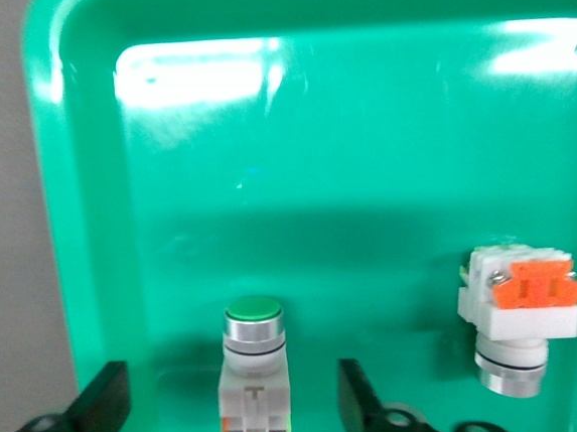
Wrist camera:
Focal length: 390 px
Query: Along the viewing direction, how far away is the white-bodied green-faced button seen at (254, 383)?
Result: It's roughly 0.164m from the lens.
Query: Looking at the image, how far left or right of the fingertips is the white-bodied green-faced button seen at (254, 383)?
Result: Should be 0.008m to the right.
